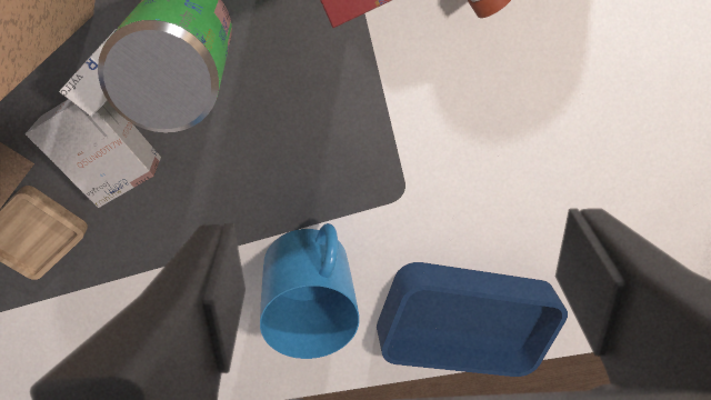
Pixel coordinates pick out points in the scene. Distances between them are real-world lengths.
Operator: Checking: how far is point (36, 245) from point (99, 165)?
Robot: roughly 125 millimetres
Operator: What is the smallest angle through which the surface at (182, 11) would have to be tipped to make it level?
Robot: roughly 90°
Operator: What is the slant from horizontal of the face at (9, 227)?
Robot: roughly 0°
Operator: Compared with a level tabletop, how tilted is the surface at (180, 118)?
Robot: roughly 0°
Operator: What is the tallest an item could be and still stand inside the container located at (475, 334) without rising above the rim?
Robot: roughly 30 millimetres
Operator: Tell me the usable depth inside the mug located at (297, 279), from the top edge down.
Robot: roughly 74 millimetres
